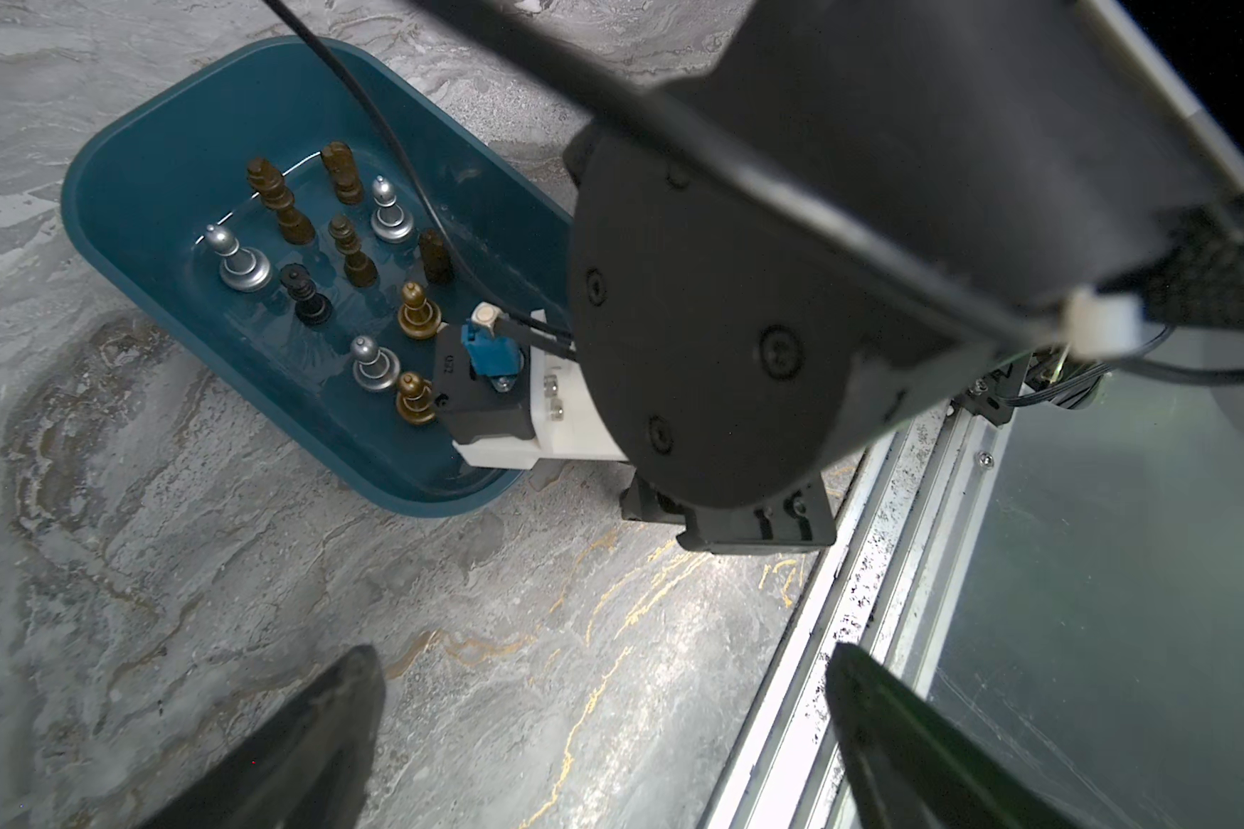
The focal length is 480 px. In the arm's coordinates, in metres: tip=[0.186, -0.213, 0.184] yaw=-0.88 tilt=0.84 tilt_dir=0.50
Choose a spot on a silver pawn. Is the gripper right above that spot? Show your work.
Silver pawn: pixel (247, 271)
Where the gripper would land: (544, 621)
Gap right in the image ≈ -0.171 m
Gap up in the image ≈ 0.168 m
Image right, in the arm's axes = (cos(yaw), sin(yaw)) = (cos(-0.88), sin(-0.88)) = (0.637, -0.771)
Image up, in the arm's axes = (-sin(yaw), cos(yaw)) = (0.771, 0.637)
Move = gap right × image right + gap up × image up = -0.171 × (0.637, -0.771) + 0.168 × (0.771, 0.637) = (0.021, 0.239) m
Target = tip + move = (0.186, -0.213) + (0.021, 0.239) = (0.207, 0.026) m
Distance to move = √(0.021² + 0.239²) = 0.240 m
Lined up (within 0.02 m)? 0.240 ≥ 0.02, so no
